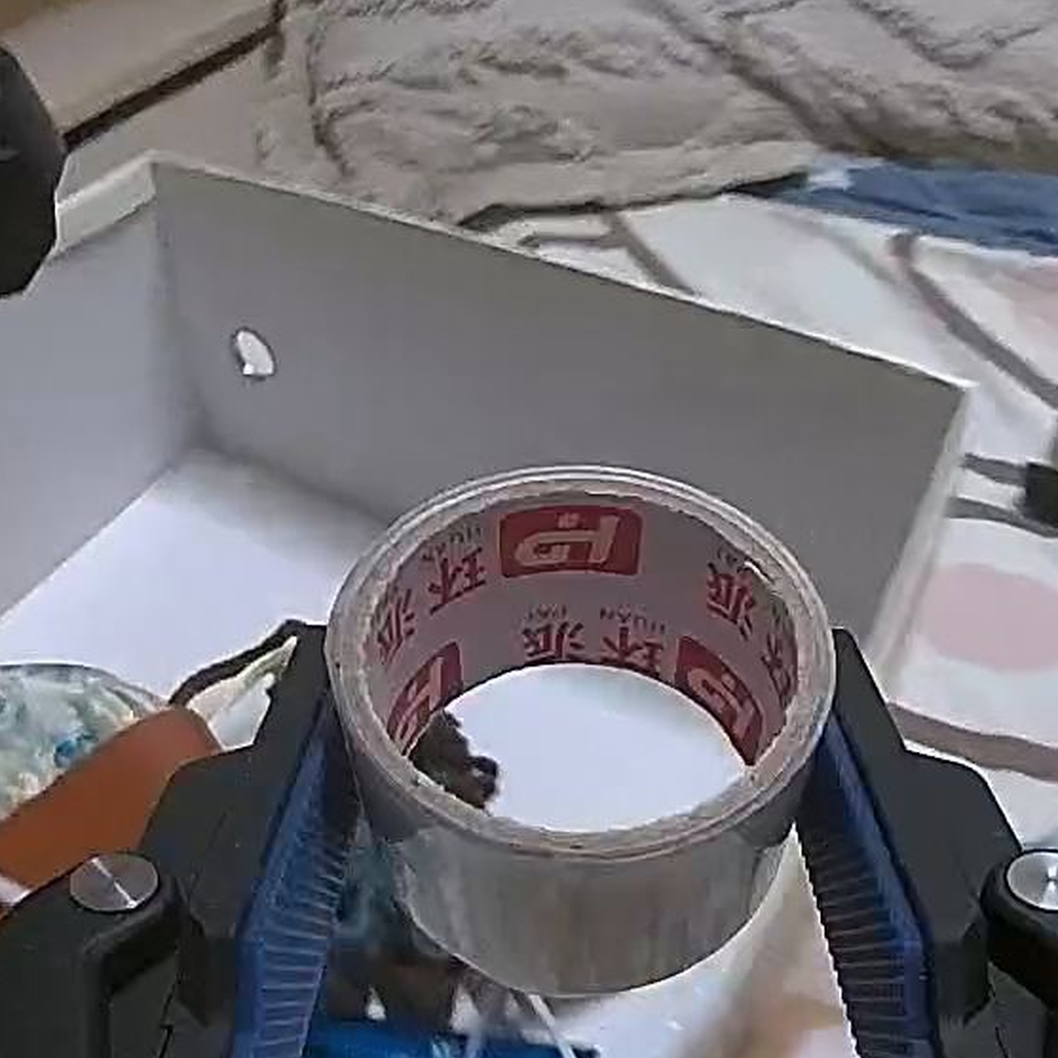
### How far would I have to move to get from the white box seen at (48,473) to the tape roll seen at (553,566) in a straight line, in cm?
about 28.0 cm

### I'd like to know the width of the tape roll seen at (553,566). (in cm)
about 4.0 cm

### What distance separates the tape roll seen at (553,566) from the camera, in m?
about 0.121 m

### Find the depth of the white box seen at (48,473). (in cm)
about 34.6 cm

